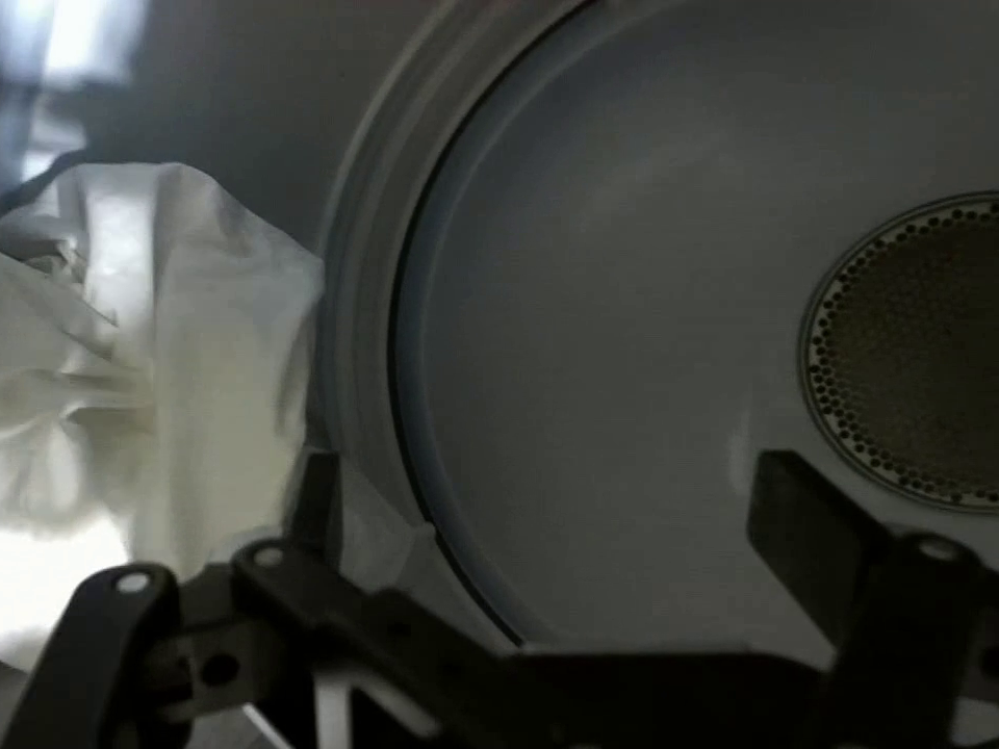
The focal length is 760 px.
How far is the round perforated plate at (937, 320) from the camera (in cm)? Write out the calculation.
Real size ≈ 19.6 cm
Opposite edges: (934, 204), (934, 502)
Size in pixels = 502 - 204 = 298 px
Distance = focal length · real size / size in pixels = 760 · 19.6 / 298 = 50.0 cm
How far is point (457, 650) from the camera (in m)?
0.087
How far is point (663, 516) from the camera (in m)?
0.609
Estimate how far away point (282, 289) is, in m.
0.426
